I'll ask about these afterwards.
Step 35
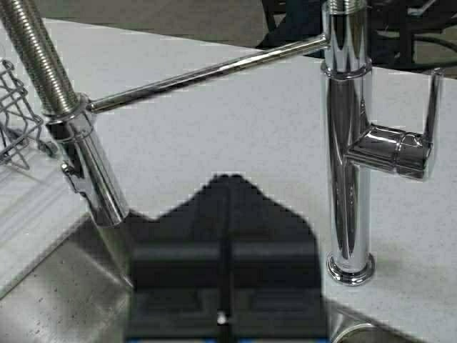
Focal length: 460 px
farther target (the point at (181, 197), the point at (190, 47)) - the point at (190, 47)
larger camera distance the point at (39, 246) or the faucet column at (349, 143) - the point at (39, 246)
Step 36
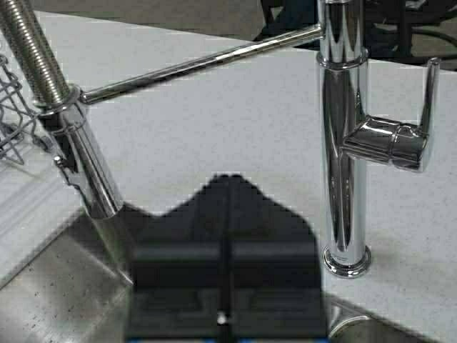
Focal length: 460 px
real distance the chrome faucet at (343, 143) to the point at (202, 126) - 41 cm
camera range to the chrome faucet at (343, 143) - 42 cm
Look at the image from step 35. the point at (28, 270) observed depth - 61 cm
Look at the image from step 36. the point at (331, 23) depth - 35 cm
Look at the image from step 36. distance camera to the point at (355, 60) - 37 cm
